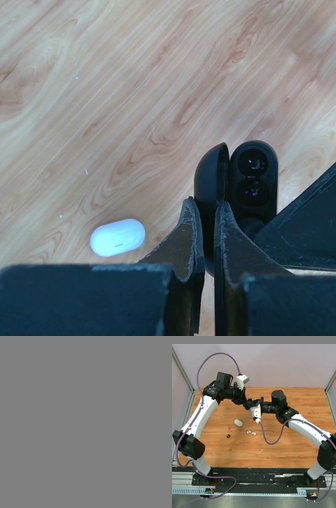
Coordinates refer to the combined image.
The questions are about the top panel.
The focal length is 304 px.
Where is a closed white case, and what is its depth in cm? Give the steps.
Location: (116, 237)
Edge pixels: (90, 245), (145, 230)
Span in pixels = sqrt((145 - 90)^2 + (245 - 230)^2) = 57 px
Physical span: about 6.8 cm
Distance = focal length * physical span / span in pixels = 304 * 6.8 / 57 = 36.3 cm
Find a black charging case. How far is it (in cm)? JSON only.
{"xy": [239, 178], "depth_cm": 14.4}
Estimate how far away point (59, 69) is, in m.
0.397
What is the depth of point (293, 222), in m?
0.119
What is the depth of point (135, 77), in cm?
41.7
